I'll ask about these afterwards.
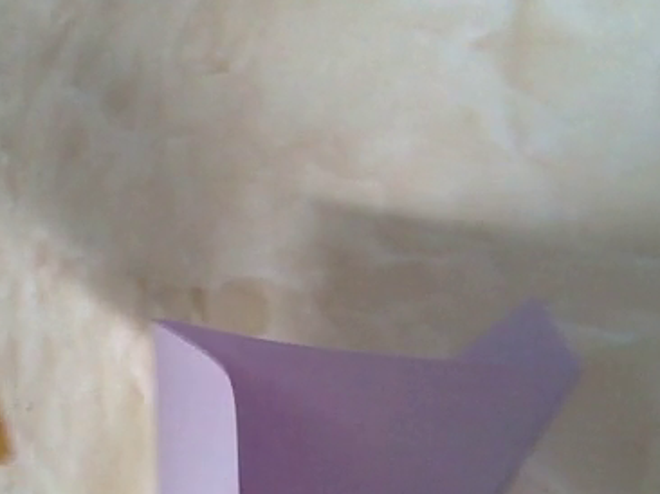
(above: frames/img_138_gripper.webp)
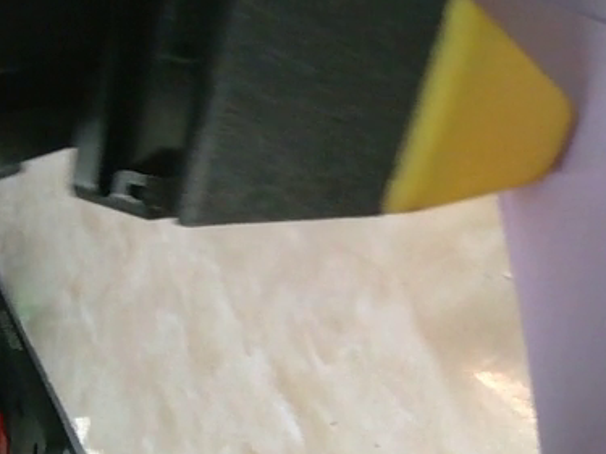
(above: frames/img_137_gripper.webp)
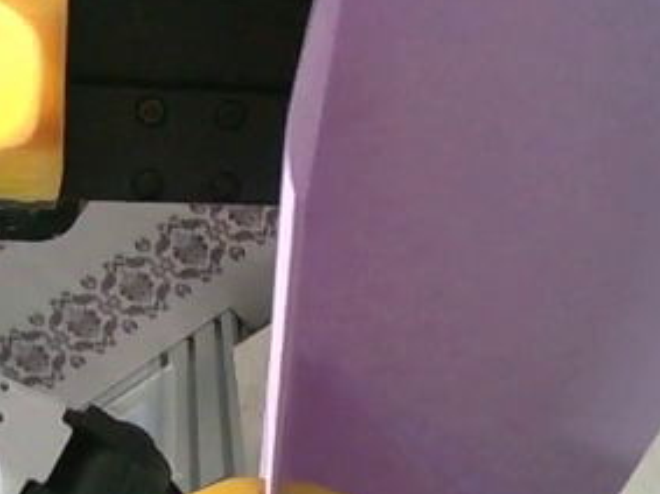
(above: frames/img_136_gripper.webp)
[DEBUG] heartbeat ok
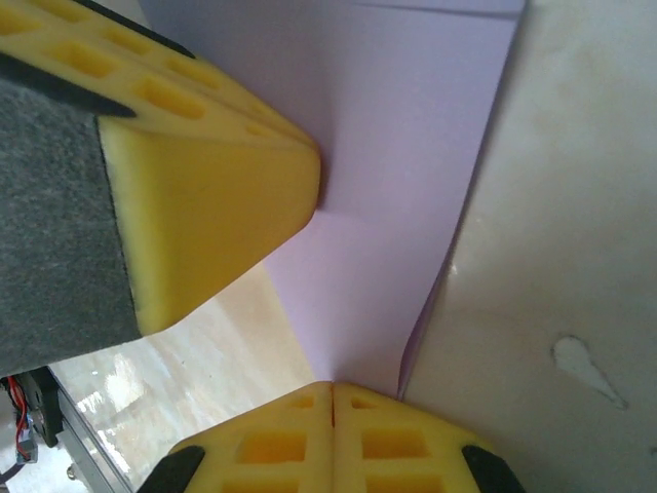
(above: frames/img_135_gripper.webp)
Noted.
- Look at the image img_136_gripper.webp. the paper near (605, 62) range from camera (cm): 8.3
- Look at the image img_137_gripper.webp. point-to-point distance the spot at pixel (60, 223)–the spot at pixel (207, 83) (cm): 26.1
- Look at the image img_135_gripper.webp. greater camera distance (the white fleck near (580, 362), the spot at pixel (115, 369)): spot at pixel (115, 369)
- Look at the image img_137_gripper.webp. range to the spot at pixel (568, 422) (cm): 11.4
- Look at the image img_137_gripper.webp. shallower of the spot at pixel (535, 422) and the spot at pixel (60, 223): spot at pixel (535, 422)
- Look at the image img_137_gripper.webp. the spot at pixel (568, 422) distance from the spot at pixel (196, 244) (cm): 14.6
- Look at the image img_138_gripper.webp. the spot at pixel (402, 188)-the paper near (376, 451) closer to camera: paper near (376, 451)
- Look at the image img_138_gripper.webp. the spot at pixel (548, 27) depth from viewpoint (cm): 13.8
